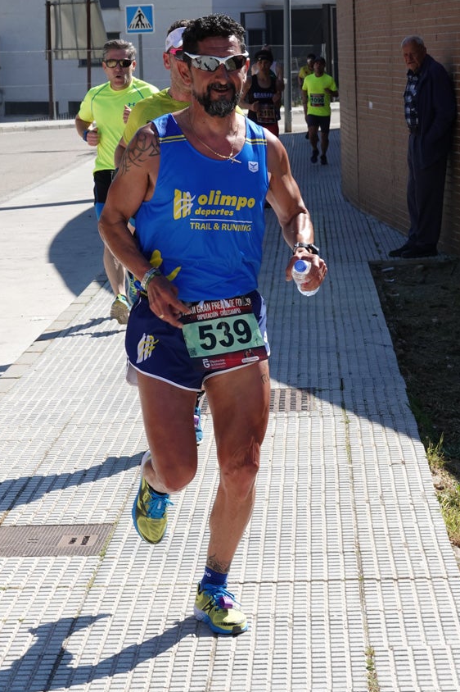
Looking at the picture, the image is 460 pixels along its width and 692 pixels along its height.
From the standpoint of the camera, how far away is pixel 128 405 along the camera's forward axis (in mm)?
7257

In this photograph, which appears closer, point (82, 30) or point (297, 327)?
point (297, 327)

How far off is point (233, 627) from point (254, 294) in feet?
3.71

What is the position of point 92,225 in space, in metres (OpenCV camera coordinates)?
(-1.70, -1.50, 15.66)

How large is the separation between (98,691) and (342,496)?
190 centimetres

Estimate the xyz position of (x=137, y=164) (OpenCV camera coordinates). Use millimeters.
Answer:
(-308, -606, 4219)

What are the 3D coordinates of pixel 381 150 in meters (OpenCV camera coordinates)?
(1.70, -2.20, 14.22)

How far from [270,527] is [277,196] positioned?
59.2 inches

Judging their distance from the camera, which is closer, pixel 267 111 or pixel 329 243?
pixel 329 243

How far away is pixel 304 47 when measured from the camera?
5210 centimetres

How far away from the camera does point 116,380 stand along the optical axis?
7.83m

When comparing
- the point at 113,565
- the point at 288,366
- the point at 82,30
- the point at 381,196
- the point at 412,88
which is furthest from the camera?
the point at 82,30

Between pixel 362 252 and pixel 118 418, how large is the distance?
19.2ft

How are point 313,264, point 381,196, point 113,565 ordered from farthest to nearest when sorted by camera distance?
point 381,196
point 113,565
point 313,264

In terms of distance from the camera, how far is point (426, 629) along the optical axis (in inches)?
168

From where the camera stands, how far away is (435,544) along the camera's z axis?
16.4ft

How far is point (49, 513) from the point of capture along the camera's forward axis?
553cm

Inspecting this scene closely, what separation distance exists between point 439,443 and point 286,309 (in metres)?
3.62

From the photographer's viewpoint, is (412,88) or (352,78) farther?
(352,78)

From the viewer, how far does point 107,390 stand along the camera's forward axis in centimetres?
759

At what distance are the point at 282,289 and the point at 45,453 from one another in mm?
4526

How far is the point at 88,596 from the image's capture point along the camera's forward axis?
15.3 ft

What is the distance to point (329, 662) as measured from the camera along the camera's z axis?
408 cm
